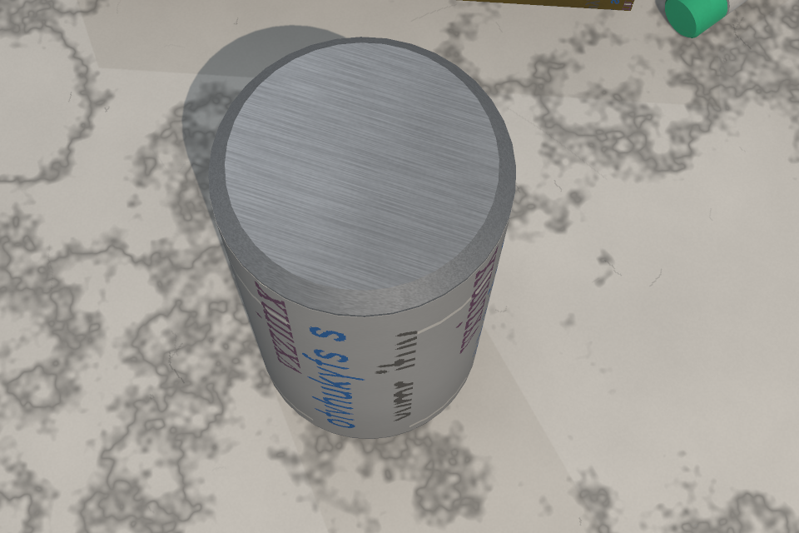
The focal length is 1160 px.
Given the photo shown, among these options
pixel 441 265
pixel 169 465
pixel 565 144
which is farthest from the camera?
pixel 565 144

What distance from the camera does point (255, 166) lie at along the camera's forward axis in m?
0.24

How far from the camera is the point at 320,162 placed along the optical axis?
9.67 inches

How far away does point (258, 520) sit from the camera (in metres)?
0.34

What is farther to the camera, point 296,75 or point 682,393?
point 682,393

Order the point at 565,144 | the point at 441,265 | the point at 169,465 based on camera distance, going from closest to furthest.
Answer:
1. the point at 441,265
2. the point at 169,465
3. the point at 565,144

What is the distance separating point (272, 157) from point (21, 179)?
0.535 ft

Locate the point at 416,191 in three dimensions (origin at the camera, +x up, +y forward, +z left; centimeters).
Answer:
(1.6, 24.3, -0.4)

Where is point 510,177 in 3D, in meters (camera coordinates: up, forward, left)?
(0.019, 0.248, -0.024)

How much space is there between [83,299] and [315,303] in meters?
0.15

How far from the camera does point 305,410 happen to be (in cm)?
33.3

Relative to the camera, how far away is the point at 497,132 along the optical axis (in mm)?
250

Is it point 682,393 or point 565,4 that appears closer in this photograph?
point 682,393

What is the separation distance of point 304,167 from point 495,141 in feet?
0.14

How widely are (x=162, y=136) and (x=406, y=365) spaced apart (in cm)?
14.9

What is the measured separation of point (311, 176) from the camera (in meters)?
0.24

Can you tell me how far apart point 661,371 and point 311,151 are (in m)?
0.16

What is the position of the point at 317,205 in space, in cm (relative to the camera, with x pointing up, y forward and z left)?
(1.3, 24.2, 1.7)

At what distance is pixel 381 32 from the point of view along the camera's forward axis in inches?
15.71

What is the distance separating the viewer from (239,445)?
34.7 cm

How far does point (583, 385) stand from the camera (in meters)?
0.35

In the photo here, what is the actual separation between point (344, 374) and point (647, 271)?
130 mm

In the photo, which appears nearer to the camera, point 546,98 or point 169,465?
point 169,465
